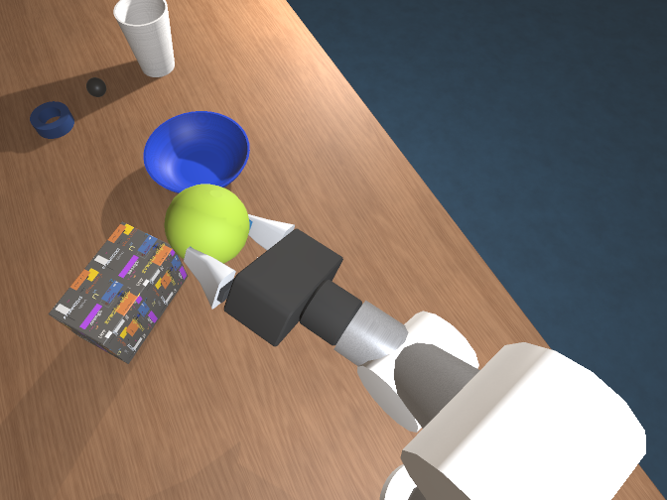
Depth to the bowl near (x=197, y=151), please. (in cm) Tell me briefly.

The bowl near (x=197, y=151) sits about 63.6 centimetres away.

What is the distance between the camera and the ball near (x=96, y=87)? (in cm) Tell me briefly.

Roughly 65.3 centimetres from the viewpoint.

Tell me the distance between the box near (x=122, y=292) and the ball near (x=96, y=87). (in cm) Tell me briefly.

Estimated: 37.9 centimetres.

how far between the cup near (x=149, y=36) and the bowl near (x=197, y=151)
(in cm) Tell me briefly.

It comes to 18.0 centimetres.

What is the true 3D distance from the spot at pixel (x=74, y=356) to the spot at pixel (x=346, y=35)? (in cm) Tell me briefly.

Close to 184.1 centimetres.

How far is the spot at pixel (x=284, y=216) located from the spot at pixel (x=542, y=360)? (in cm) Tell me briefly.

About 42.9 centimetres.

